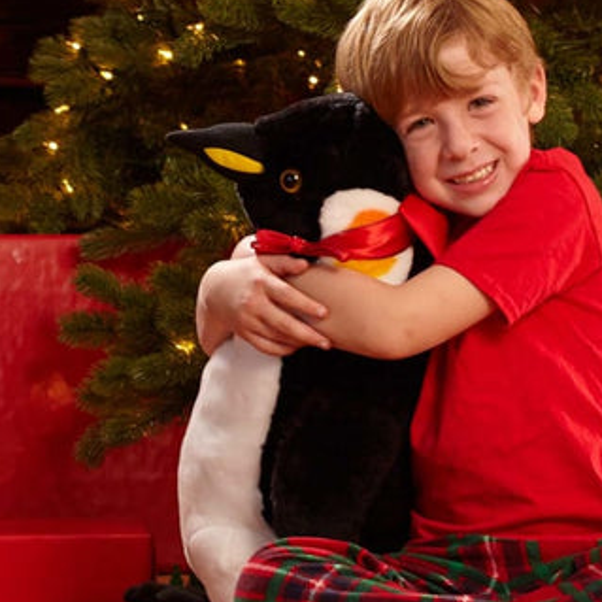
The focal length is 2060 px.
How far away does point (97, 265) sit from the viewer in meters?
2.44

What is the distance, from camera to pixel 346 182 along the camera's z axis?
1911 millimetres

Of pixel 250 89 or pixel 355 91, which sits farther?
pixel 250 89

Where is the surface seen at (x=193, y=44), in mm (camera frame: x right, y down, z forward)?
(-120, -286, 2301)

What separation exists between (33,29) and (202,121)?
1114mm

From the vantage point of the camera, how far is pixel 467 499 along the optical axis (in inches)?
74.2

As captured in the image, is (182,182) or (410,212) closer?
(410,212)

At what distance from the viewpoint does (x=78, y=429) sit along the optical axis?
2.49 meters

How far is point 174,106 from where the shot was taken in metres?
2.47

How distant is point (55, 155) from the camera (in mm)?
2534

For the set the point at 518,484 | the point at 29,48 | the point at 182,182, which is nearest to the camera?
the point at 518,484

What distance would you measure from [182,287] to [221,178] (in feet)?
0.42

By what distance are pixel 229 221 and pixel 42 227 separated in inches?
14.6

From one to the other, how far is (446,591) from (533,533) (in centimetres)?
10

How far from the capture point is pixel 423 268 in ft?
6.35

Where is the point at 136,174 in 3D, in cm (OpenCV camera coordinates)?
(-20, -16, 254)

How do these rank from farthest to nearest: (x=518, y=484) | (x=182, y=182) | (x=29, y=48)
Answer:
1. (x=29, y=48)
2. (x=182, y=182)
3. (x=518, y=484)

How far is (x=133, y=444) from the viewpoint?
2466mm

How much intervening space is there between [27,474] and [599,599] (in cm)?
94

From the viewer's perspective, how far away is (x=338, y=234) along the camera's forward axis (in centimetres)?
190

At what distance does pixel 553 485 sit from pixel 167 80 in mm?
829

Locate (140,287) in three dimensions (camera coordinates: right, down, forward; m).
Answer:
(-0.18, -0.02, 2.35)

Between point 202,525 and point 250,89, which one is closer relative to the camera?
point 202,525
